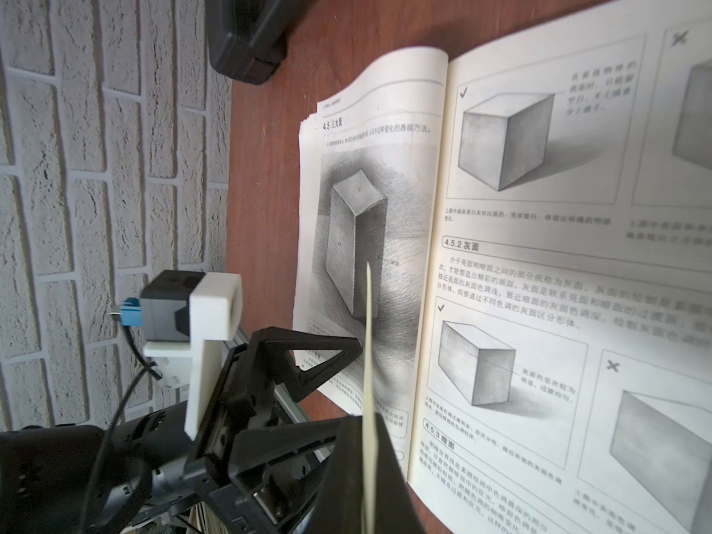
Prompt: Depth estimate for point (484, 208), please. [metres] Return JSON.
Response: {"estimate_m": 0.16}

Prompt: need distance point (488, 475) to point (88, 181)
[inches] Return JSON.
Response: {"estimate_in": 24}

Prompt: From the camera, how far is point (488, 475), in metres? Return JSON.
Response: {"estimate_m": 0.17}

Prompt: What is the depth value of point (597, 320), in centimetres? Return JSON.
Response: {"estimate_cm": 13}

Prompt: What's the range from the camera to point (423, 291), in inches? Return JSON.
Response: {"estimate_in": 8}

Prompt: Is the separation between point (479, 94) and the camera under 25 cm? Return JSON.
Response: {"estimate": true}

